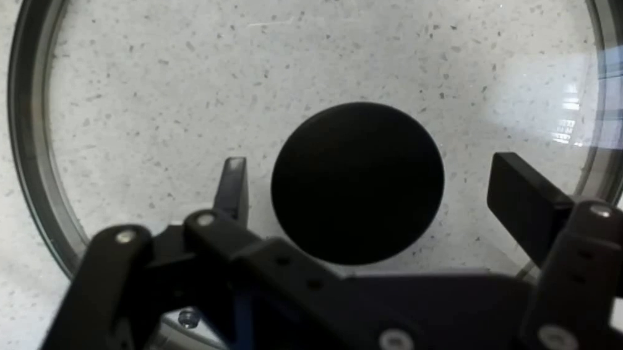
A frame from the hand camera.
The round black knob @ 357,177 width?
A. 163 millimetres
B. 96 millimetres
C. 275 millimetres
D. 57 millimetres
D
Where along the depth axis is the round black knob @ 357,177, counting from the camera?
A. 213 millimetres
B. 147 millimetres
B
